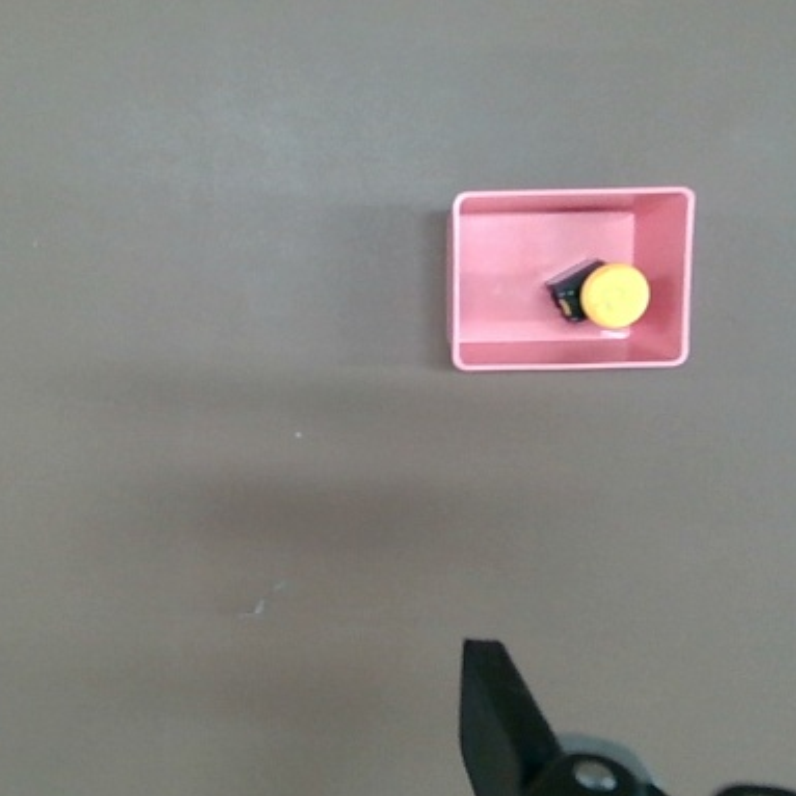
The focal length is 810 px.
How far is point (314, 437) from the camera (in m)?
0.579
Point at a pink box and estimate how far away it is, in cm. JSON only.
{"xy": [514, 240], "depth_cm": 55.4}
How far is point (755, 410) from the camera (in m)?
0.567
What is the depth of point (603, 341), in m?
0.558
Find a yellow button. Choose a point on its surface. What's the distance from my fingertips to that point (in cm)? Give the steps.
Where the fingertips would meet: pixel (232, 659), depth ≈ 16.4 cm
Yellow button: pixel (616, 292), depth ≈ 47.7 cm
Ahead = object depth - fingertip depth = 47.7 - 16.4 = 31.3 cm
Right of the fingertips ≈ 20.7 cm
Down from the fingertips ≈ -10.4 cm
Distance = √(ahead² + right² + down²) = √(31.3² + 20.7² + (-10.4)²) = 38.9 cm
